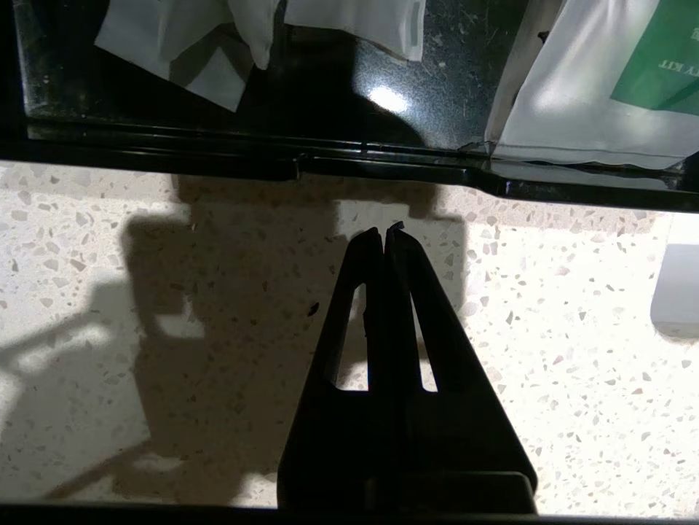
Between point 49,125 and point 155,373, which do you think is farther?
point 155,373

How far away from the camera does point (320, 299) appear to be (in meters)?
0.169

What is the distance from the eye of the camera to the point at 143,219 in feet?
0.512

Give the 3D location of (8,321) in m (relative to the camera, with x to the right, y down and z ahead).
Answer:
(-0.119, 0.021, 0.162)

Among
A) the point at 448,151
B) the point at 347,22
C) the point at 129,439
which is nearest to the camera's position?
the point at 347,22

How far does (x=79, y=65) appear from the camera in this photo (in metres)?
0.132

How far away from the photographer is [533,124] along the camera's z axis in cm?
13.5

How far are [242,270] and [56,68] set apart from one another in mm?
80

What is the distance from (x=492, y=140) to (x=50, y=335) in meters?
0.165

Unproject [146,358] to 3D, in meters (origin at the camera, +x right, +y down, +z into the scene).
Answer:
(-0.074, 0.035, 0.170)

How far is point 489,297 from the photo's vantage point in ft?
0.576

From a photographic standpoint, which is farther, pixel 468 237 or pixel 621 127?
pixel 468 237

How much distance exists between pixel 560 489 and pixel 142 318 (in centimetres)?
18.6

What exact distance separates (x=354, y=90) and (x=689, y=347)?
0.544 feet

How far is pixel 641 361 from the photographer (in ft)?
0.620

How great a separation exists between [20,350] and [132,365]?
3.9 centimetres

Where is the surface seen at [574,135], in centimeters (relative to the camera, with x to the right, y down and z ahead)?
(6.3, -3.6, 13.4)

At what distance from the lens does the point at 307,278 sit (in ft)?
0.547

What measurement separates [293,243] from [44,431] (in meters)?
0.120

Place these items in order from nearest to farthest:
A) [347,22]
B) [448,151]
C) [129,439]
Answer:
[347,22]
[448,151]
[129,439]

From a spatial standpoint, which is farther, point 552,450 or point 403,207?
point 552,450

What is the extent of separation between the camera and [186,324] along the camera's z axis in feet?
0.551

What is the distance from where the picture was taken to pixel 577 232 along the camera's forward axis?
0.171 metres
